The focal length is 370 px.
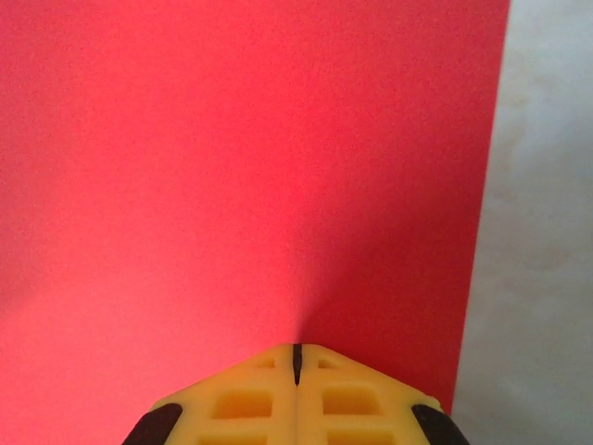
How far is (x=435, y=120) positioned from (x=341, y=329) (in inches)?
1.92

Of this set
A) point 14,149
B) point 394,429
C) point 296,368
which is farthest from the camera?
point 14,149

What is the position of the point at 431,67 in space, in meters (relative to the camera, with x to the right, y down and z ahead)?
(0.024, -0.029, 0.065)

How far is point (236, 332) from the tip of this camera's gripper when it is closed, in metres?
0.02

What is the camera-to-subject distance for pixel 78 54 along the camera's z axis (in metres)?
0.09

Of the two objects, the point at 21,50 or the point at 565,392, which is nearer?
the point at 565,392

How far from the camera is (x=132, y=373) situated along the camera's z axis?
10.9 centimetres

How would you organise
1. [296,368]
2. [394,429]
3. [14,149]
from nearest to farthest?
[394,429] → [296,368] → [14,149]

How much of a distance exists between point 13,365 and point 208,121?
116 mm

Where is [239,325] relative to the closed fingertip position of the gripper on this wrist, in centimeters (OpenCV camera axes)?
(-1.5, -1.0, 0.0)

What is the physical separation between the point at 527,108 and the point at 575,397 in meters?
0.05

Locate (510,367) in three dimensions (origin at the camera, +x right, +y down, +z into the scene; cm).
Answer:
(4.1, 2.7, 7.0)

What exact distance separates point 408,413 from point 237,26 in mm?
82

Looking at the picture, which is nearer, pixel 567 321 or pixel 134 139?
pixel 567 321

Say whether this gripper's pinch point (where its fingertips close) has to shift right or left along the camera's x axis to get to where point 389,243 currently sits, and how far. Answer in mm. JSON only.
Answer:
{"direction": "right", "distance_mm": 18}

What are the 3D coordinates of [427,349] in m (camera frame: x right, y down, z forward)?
(0.028, 0.026, 0.077)

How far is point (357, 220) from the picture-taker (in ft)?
0.25

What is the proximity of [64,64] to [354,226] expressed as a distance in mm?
86

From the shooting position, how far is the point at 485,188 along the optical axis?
0.07 metres

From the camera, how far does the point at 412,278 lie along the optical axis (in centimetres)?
7.5

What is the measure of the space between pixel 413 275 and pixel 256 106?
0.05 meters

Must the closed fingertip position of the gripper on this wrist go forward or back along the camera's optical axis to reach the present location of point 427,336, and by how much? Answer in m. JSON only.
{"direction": "back", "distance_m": 0.017}

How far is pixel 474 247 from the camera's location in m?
0.07

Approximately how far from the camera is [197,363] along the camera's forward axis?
100 millimetres

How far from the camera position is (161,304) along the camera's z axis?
100 mm

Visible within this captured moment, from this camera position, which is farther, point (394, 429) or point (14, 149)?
point (14, 149)

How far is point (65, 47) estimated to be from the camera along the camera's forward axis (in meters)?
0.09
